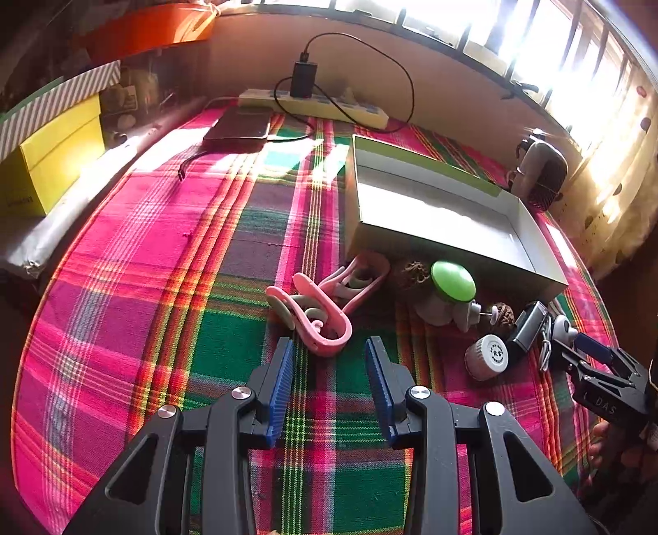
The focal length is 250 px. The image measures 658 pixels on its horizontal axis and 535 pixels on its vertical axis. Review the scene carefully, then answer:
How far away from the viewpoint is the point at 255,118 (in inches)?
11.11

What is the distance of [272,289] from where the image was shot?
0.430ft

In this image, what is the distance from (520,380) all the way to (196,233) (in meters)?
0.27

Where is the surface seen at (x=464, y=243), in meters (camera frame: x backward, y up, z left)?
(-0.219, 0.035, -0.132)

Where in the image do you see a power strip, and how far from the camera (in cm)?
(313, 105), 34.3 cm

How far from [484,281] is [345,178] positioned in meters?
0.16

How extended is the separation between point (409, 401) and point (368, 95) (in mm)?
556

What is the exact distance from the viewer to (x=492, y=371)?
0.12m

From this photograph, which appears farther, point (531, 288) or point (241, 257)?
point (531, 288)

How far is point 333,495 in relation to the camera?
88mm

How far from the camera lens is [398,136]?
376 millimetres

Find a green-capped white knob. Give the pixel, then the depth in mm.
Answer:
[452,282], 140 mm

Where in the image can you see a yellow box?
(49, 165)

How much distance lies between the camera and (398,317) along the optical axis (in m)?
0.15

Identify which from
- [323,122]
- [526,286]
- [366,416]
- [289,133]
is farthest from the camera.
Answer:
[323,122]

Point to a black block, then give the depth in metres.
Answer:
(529, 327), 0.139 metres

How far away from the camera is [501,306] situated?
5.88 inches

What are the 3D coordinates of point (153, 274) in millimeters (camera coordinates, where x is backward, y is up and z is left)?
(-136, 4, 114)

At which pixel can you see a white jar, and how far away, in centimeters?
(487, 356), 12.8 centimeters

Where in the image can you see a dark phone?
[241,130]

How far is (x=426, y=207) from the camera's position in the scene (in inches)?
9.35

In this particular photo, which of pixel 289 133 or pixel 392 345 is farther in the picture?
pixel 289 133

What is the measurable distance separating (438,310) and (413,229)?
8.6 centimetres
